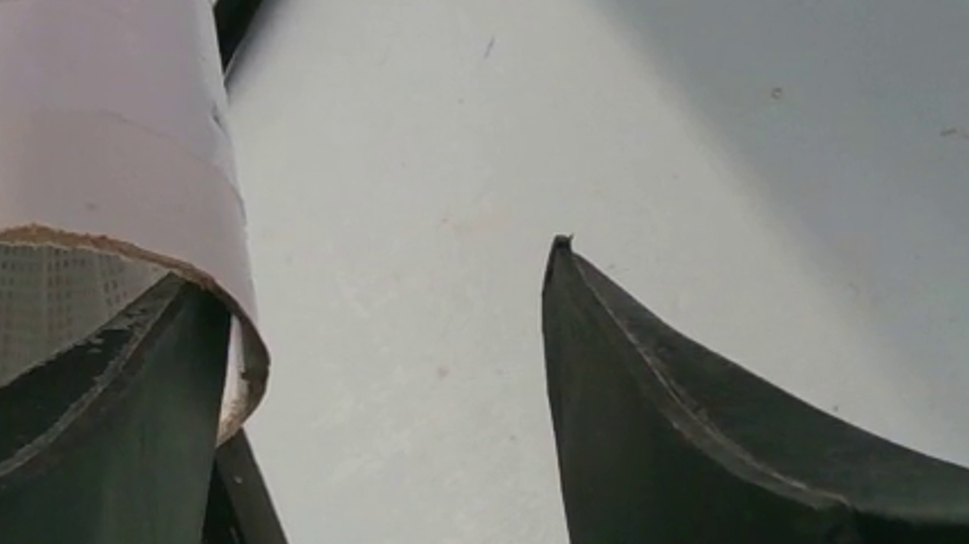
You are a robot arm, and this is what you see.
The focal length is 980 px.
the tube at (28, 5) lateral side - left
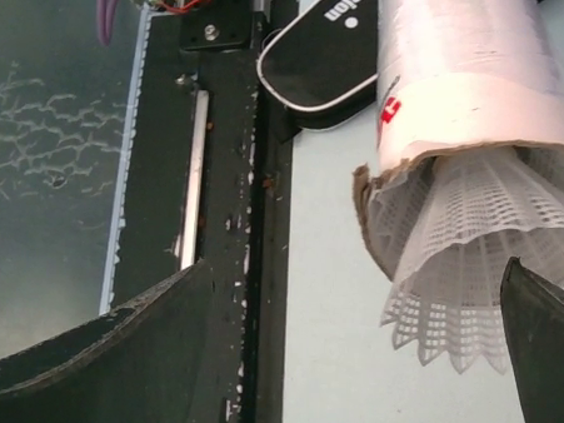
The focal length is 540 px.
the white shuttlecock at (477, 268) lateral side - right
